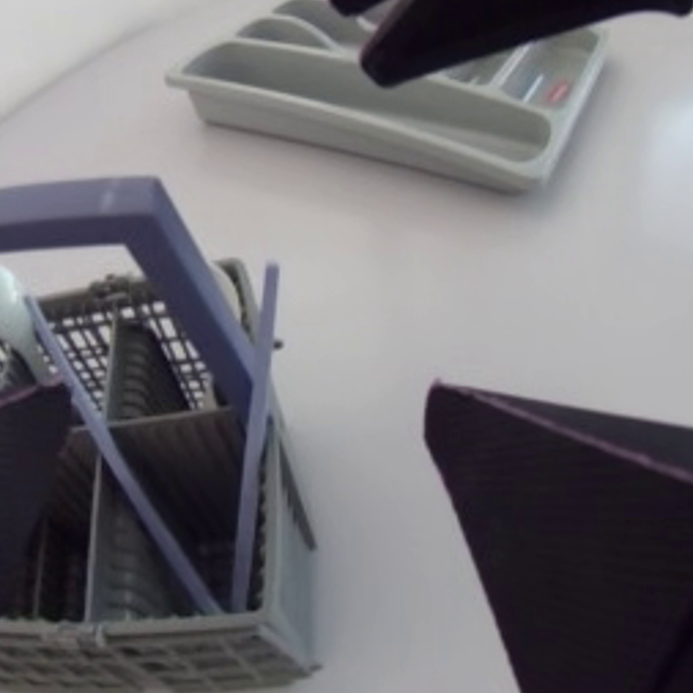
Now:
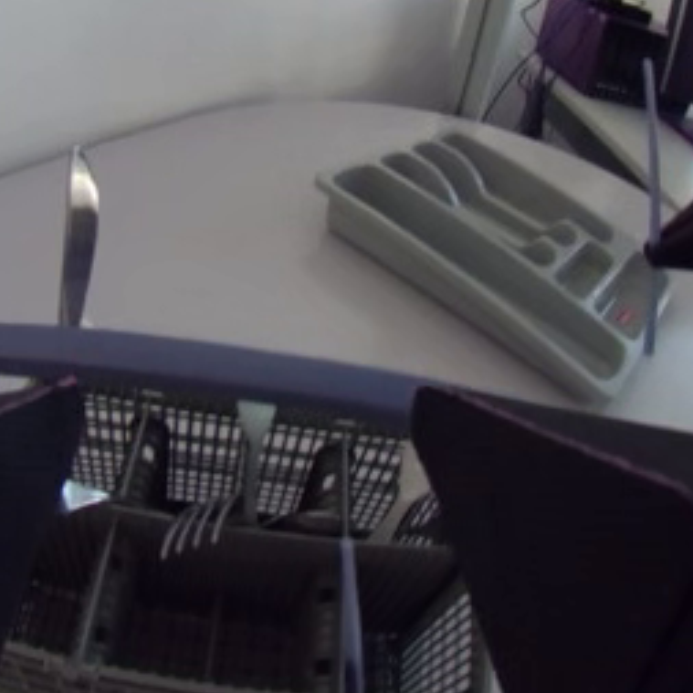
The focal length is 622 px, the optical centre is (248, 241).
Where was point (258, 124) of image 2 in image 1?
[135, 54]
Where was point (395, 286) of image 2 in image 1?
[278, 149]
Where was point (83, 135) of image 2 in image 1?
out of view
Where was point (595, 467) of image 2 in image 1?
on the gripper
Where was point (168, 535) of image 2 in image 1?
out of view
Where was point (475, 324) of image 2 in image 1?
[370, 156]
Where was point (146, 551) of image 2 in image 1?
out of view
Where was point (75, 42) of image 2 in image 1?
out of view
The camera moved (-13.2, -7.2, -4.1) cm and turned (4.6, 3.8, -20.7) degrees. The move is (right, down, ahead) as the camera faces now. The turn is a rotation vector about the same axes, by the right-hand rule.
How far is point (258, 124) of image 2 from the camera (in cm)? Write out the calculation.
In image 1: (135, 54)
Lens distortion: too large to triangulate
Depth ≈ 85.3 cm
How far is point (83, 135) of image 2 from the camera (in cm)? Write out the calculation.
In image 1: out of view, so can't triangulate
Depth ≈ 75.5 cm
